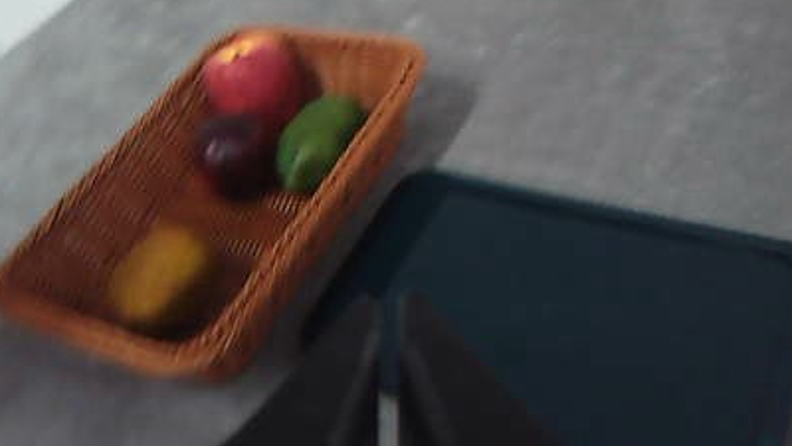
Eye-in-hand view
Input: If the robot kept only the right half of the image, would the yellow-brown fruit still be visible?
Output: no
Input: Which half of the frame is the worse place to drop a tool that must not touch the yellow-brown fruit, left or right?
Output: left
